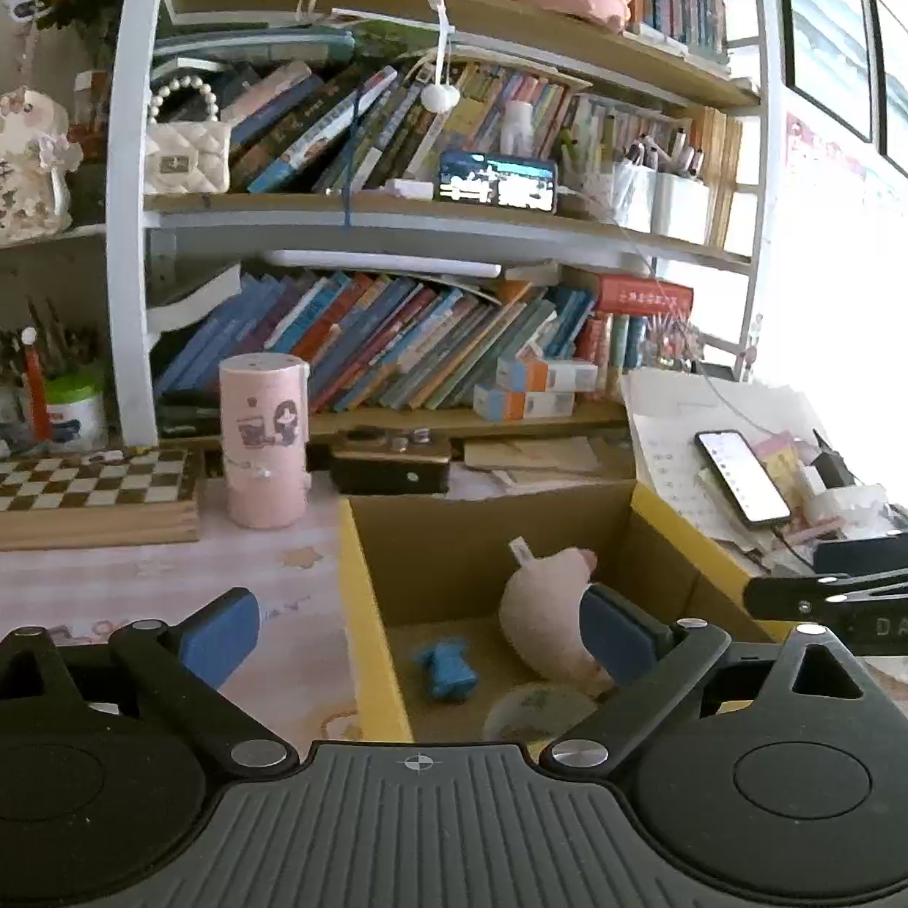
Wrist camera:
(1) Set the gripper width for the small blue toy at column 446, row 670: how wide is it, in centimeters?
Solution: 2.9 cm.
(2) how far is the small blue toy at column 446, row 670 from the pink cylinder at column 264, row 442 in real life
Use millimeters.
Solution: 271 mm.
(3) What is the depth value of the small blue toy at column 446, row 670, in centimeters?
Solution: 33.9 cm.
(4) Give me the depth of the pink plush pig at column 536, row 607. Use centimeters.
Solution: 35.5 cm.
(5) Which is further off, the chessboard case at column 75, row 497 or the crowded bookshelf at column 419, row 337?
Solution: The crowded bookshelf.
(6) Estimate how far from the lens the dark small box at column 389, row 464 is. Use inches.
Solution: 23.0 in.
